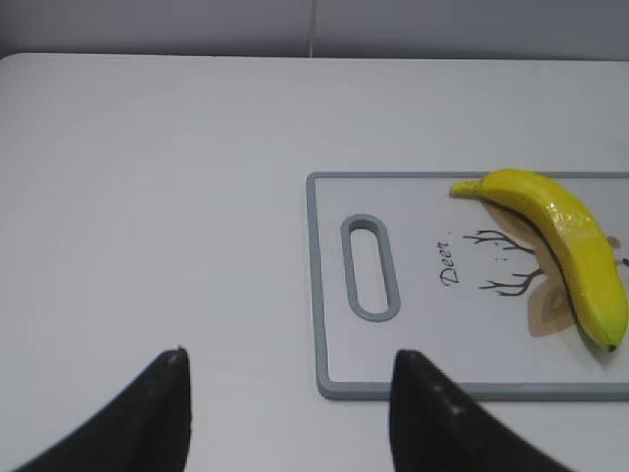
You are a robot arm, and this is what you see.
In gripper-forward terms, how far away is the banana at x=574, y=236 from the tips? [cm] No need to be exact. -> 29 cm from the fingertips.
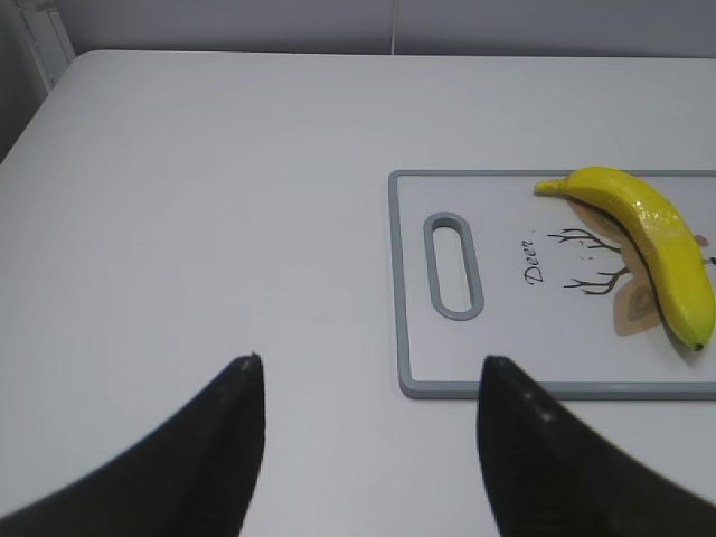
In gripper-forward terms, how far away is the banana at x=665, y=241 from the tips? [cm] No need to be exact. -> 29 cm from the fingertips.
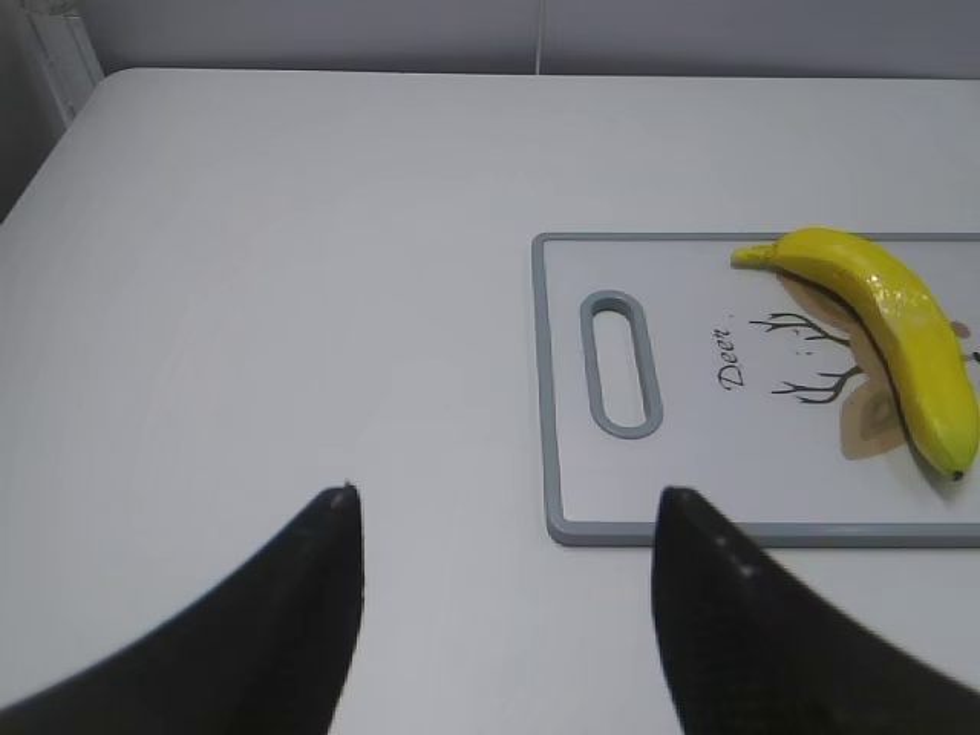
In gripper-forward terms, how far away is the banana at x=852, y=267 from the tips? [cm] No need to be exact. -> 34 cm from the fingertips.
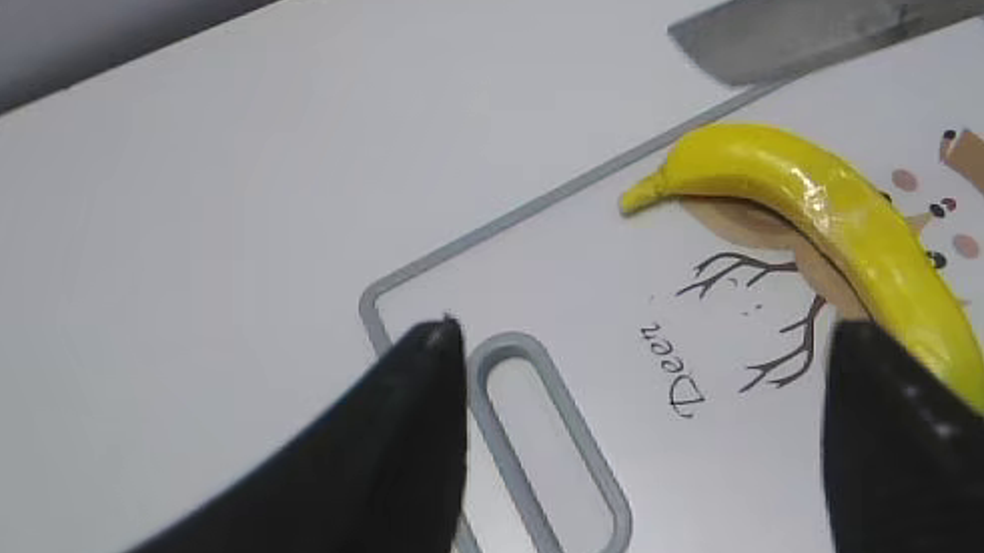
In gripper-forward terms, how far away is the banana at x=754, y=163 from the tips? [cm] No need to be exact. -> 32 cm from the fingertips.
